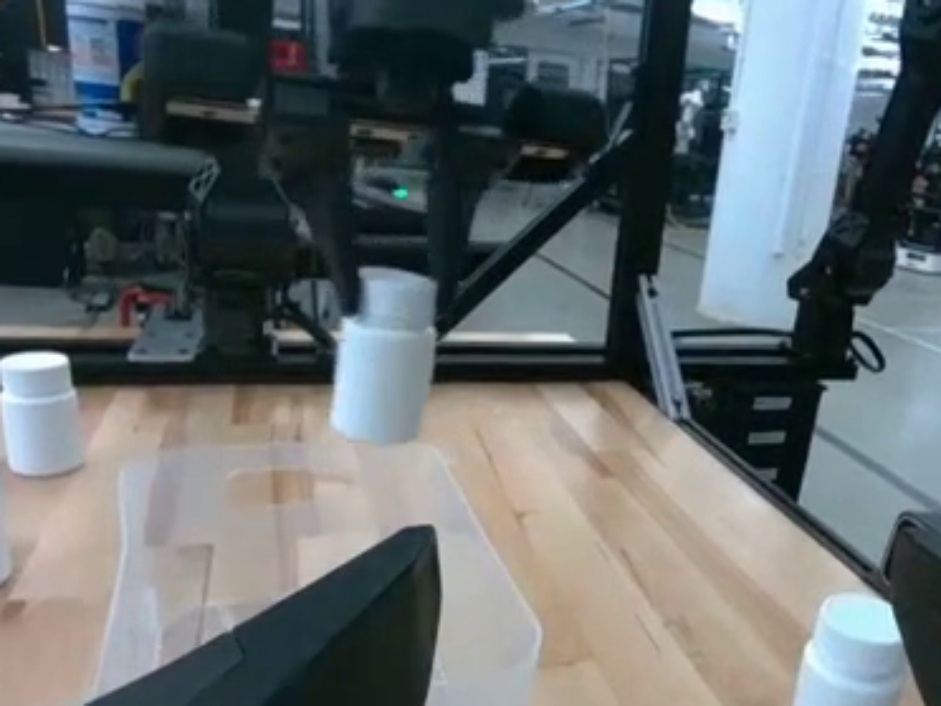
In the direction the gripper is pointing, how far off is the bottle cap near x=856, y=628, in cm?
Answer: That'd be 14.7 centimeters.
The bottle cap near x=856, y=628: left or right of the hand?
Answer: Looks like right.
